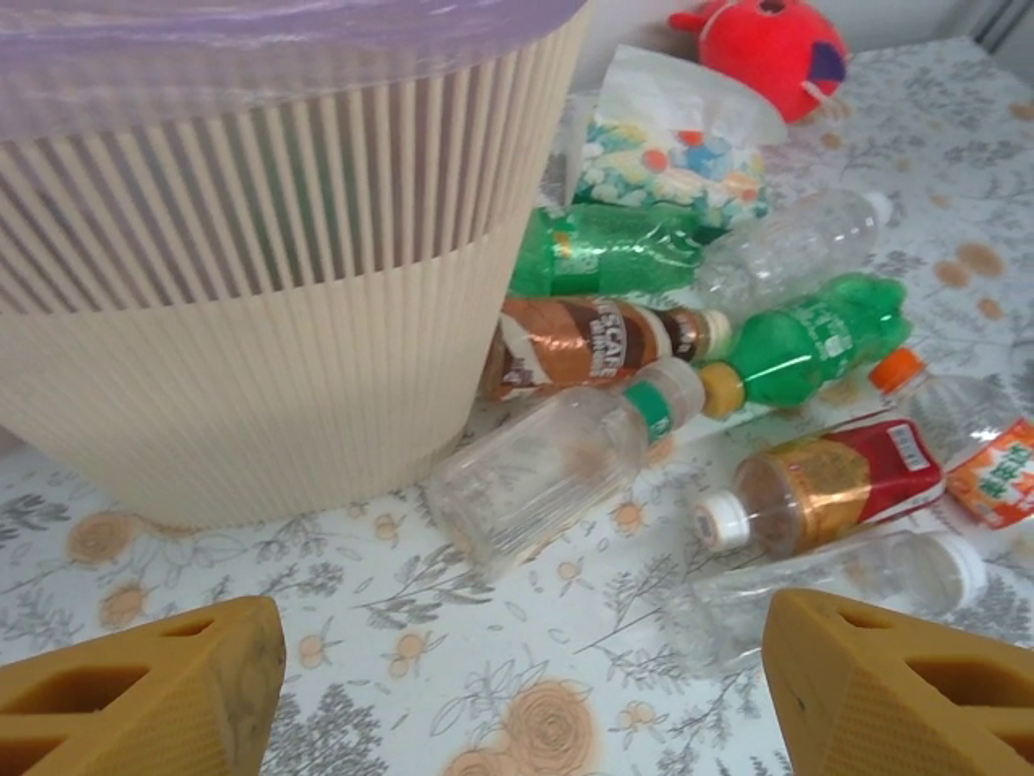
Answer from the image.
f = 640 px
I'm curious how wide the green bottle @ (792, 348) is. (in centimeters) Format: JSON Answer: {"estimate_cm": 5.2}
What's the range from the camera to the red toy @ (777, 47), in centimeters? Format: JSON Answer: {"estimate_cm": 48.9}
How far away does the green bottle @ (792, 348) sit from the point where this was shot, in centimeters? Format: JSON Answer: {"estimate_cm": 37.3}
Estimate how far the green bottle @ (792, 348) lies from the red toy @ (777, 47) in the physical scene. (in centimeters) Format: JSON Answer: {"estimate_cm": 27.0}
